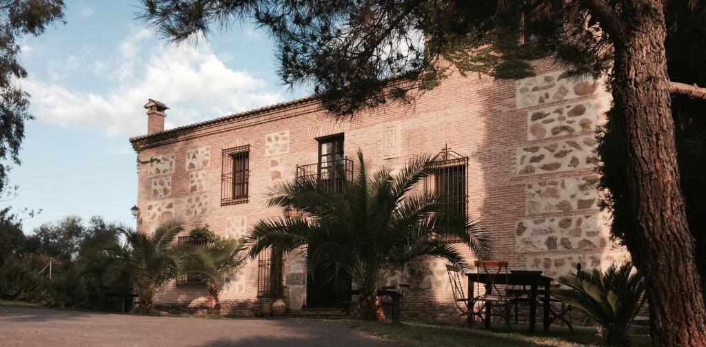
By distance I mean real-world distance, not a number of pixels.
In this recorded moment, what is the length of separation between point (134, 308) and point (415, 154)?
29.3ft

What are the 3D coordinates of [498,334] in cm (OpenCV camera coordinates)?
(192, 212, 911)

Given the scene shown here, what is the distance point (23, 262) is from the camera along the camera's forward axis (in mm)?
20375

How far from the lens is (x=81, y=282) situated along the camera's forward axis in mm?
17844

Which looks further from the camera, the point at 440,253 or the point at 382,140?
the point at 382,140

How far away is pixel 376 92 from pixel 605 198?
13.7 feet

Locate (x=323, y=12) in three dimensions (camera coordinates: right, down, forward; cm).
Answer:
(-30, -164, 702)

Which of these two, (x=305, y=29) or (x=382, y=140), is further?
(x=382, y=140)

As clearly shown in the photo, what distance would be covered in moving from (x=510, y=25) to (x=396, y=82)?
136 centimetres

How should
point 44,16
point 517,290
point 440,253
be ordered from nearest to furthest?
1. point 517,290
2. point 440,253
3. point 44,16

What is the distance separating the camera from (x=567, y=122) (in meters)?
12.7

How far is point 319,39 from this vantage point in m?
7.13

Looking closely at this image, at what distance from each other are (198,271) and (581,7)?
43.1 feet

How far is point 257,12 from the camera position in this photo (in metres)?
6.79

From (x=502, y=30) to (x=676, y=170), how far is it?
3.02m

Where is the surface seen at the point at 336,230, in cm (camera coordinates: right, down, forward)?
(-27, 98, 1171)

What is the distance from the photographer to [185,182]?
19234mm

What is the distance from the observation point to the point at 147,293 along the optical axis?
1714 cm

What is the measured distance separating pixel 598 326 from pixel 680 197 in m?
4.70

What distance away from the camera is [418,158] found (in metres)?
14.4

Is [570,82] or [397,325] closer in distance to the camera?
[397,325]

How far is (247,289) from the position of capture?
56.6 feet

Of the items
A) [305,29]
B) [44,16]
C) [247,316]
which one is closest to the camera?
[305,29]
